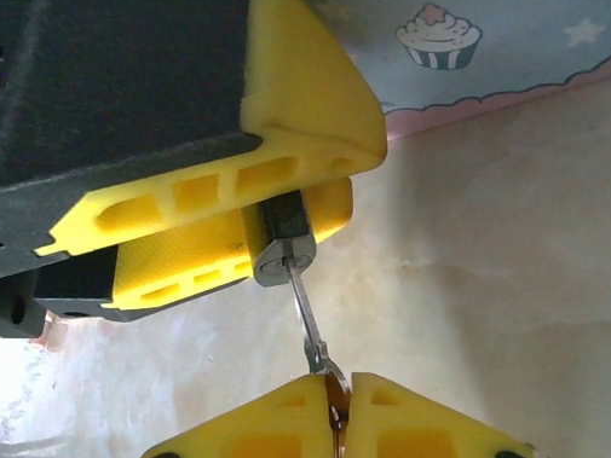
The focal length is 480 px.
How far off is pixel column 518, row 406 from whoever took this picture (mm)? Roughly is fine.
That's 88 millimetres.

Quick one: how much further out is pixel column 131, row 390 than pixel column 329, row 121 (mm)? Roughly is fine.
Around 140 millimetres, I think.

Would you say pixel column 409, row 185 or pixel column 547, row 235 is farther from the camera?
It's pixel column 409, row 185.

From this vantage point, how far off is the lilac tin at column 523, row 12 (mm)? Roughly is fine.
Its depth is about 87 millimetres.

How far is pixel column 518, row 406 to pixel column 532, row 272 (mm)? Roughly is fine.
It's about 26 millimetres.

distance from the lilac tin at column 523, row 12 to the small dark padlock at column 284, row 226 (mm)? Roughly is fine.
Roughly 61 millimetres.

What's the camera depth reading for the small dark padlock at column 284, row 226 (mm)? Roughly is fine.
Roughly 96 millimetres.

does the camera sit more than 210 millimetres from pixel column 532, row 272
no

